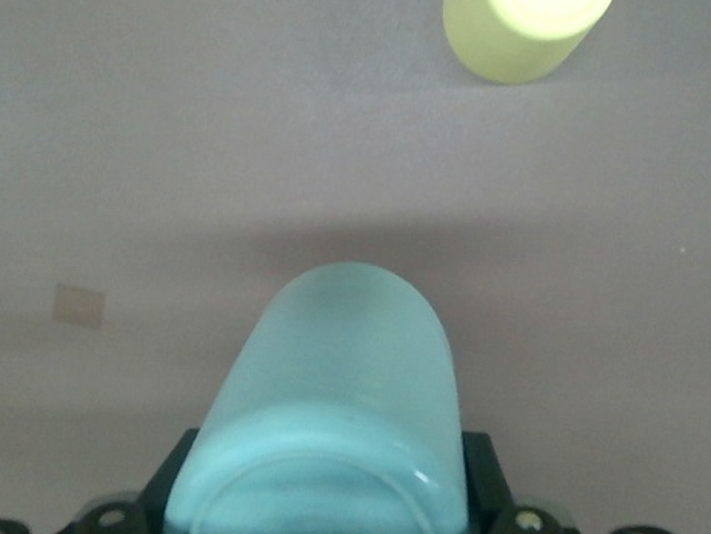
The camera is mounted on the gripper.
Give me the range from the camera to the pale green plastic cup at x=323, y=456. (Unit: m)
Maybe 0.111 m.

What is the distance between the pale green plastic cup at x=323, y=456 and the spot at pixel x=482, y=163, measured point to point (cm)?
Around 24.9 cm, point to point.

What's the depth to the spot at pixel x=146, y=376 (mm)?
366 mm from the camera.

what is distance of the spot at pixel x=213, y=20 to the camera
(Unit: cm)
Its depth is about 32.2 cm.

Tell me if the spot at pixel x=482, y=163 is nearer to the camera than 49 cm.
yep

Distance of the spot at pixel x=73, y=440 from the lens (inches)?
The depth is 14.8 in.

